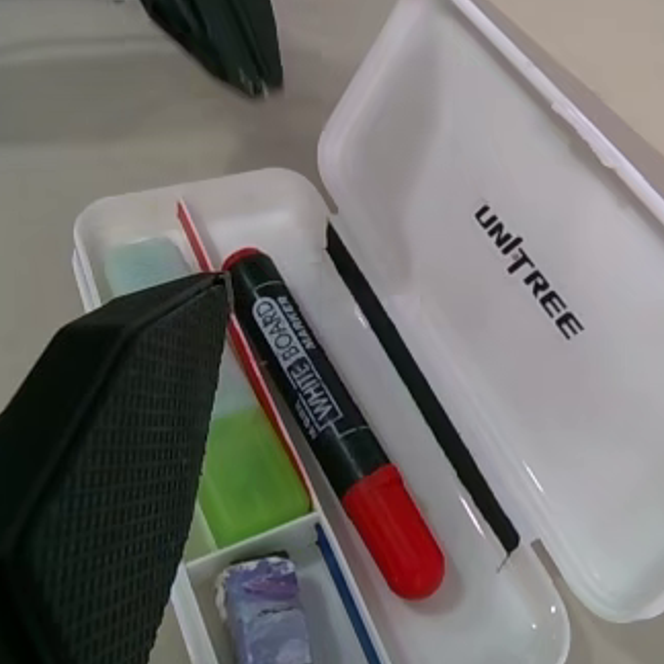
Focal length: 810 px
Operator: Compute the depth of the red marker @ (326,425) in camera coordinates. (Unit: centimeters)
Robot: Approx. 22.4 cm
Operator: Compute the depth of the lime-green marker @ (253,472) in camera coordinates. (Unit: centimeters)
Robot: Approx. 20.6 cm
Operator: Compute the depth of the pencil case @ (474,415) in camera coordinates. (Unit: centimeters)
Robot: Approx. 23.5 cm
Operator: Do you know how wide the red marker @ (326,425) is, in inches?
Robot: Approx. 0.6 in
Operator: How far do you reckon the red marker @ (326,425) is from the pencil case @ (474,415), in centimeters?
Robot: Approx. 4.3 cm
